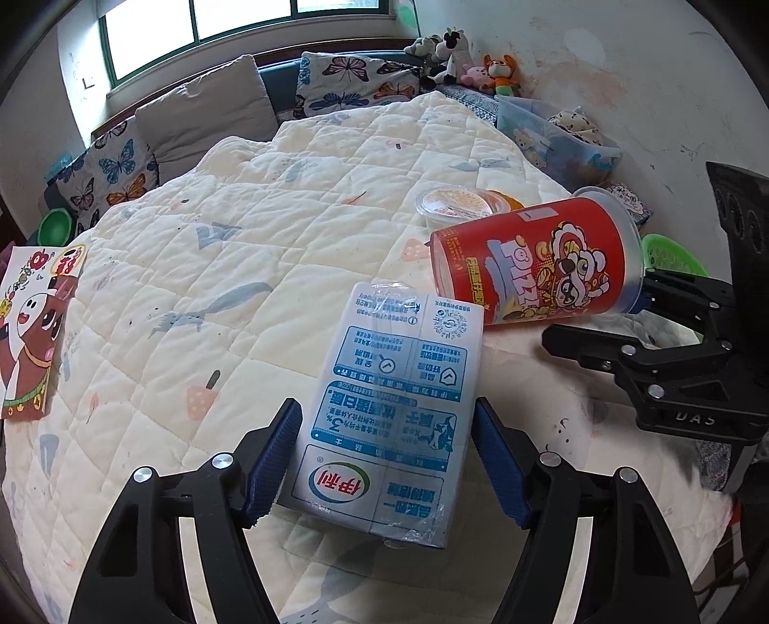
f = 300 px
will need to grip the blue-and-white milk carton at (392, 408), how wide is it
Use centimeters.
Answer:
6.1 centimeters
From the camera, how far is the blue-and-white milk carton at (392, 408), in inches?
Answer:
4.3 inches
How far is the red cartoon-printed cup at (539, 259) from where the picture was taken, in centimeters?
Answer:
12.8 centimeters
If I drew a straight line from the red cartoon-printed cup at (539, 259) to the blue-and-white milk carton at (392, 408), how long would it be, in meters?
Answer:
0.098 meters
